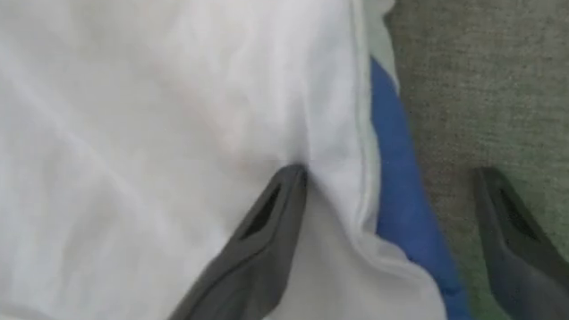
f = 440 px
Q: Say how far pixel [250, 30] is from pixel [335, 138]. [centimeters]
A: about 3.3 centimeters
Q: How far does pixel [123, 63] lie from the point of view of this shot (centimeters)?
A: about 12.5 centimeters
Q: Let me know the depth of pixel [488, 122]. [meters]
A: about 0.083 meters
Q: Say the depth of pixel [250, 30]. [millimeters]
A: about 103 millimeters
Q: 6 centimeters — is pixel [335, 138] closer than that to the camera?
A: nope
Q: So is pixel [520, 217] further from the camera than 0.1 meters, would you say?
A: nope
